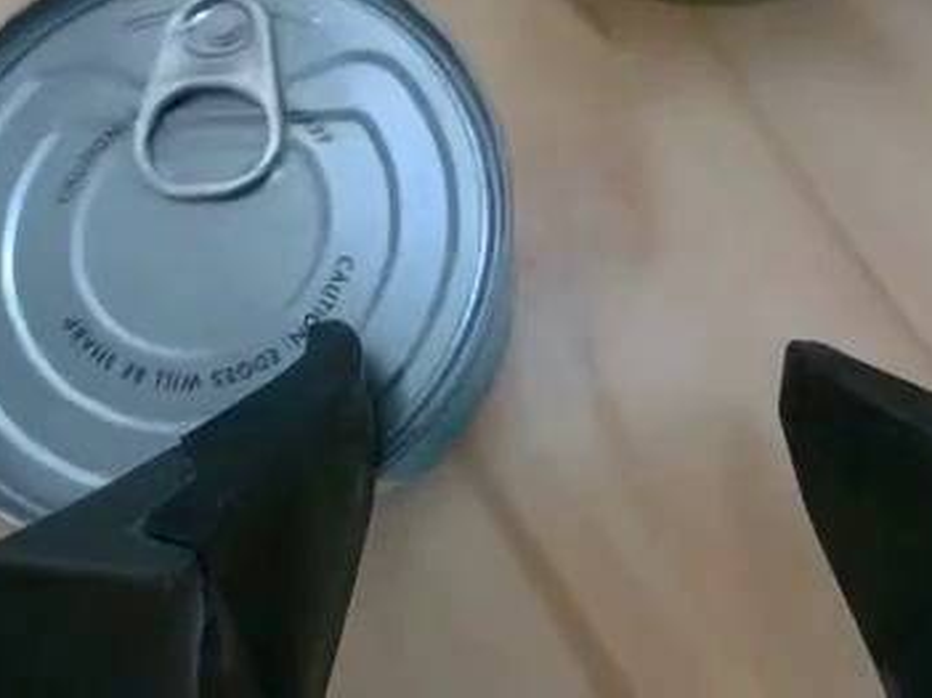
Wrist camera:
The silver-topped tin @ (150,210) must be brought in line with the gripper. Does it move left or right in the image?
right
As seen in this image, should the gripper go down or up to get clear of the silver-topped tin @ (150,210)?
down
